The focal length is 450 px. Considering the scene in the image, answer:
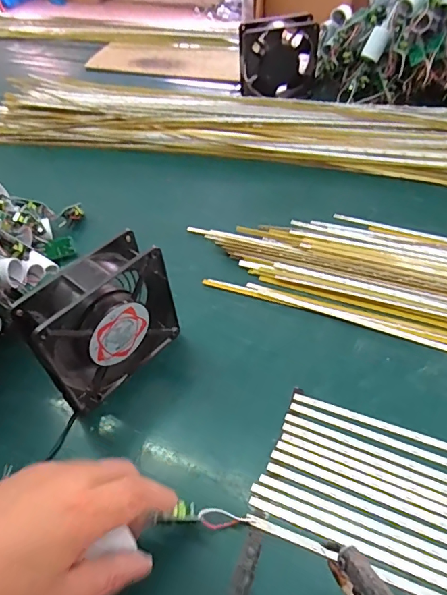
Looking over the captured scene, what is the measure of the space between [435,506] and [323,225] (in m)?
0.324

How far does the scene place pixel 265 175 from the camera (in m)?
0.625

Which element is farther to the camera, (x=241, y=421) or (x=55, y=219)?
(x=55, y=219)

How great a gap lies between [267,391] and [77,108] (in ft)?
1.897

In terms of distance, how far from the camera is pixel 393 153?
0.610 metres

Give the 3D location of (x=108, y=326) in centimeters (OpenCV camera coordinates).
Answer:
(-9.3, 2.3, 36.1)

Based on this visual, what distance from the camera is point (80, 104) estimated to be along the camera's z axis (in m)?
0.731

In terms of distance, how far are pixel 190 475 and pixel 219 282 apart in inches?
8.19

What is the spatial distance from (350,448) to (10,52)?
1.076 m

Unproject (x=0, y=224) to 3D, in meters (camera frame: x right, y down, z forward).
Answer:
(-0.224, -0.073, 0.451)

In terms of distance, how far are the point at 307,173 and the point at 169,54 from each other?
53.1 centimetres

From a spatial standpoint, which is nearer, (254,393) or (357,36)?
(254,393)

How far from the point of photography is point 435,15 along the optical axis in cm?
64.9

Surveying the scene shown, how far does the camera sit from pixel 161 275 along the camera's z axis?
1.264ft

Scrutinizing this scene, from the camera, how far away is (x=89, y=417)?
1.289ft

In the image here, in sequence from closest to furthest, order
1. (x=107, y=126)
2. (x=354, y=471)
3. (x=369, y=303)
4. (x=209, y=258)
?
(x=354, y=471) → (x=369, y=303) → (x=209, y=258) → (x=107, y=126)

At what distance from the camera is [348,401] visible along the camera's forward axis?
389 millimetres

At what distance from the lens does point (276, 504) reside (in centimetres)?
33.4

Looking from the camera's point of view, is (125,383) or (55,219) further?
(55,219)

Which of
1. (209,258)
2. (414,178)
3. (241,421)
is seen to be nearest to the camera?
(241,421)

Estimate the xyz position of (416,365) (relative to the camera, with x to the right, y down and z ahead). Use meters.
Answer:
(0.176, 0.062, 0.407)

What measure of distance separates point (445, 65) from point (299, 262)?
43.7cm

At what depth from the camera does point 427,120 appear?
24.74 inches
